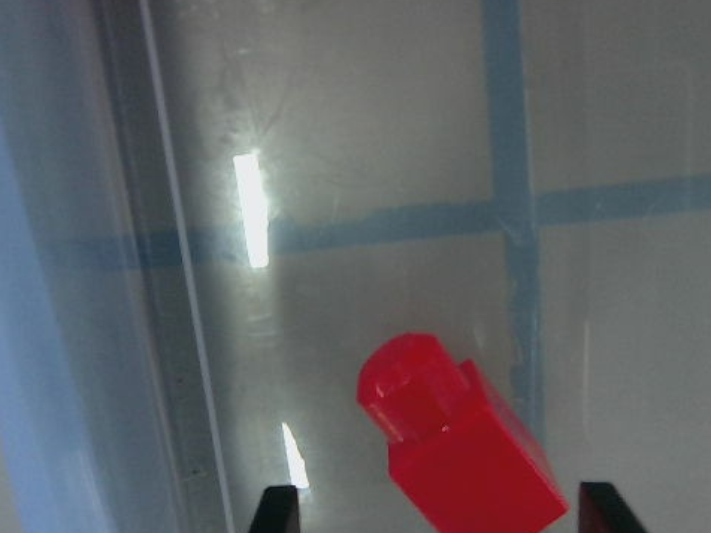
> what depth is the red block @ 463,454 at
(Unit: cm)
17.3 cm.
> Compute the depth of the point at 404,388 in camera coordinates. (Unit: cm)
17.8 cm.
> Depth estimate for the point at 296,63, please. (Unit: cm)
18.3 cm.
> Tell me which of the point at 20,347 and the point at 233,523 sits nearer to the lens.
The point at 20,347.
